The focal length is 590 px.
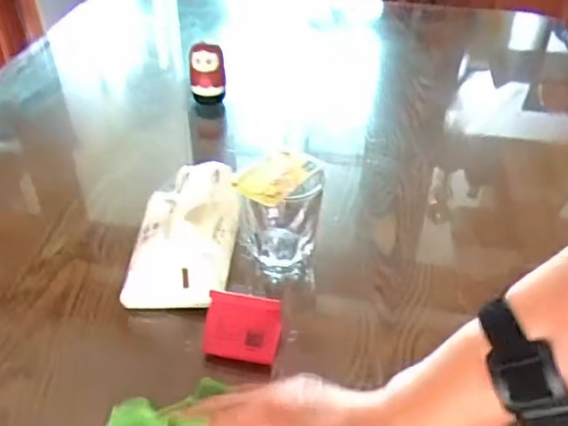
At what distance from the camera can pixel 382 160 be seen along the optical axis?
2.397 ft

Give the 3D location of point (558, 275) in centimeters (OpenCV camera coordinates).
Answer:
(14.8, 3.4, 31.9)

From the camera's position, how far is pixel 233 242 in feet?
1.864

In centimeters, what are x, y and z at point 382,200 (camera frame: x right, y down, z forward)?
(11.1, -1.4, 66.8)

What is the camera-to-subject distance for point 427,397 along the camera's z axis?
34.6 centimetres

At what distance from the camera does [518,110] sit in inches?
83.70

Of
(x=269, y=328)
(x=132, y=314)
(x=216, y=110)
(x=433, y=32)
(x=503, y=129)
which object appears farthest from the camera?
(x=503, y=129)

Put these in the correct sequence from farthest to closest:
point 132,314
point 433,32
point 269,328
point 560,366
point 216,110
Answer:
point 433,32, point 216,110, point 132,314, point 269,328, point 560,366

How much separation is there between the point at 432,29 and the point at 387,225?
705mm

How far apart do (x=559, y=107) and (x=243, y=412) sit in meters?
1.959

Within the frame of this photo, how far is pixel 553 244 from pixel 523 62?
821 mm

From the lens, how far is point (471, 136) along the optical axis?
2.196 m

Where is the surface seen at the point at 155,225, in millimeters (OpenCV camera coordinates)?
(-123, 12, 566)

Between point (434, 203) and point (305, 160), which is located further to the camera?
point (434, 203)

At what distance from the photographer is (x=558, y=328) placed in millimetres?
314

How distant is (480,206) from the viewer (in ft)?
7.665

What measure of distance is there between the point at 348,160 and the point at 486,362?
5.911 feet

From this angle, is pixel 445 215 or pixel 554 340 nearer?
pixel 554 340

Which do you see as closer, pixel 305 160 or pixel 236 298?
pixel 236 298

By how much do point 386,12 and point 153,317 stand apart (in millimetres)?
886

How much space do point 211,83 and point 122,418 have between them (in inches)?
19.57

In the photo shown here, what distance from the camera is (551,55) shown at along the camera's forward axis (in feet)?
6.323

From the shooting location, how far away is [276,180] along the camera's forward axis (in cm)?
51.6
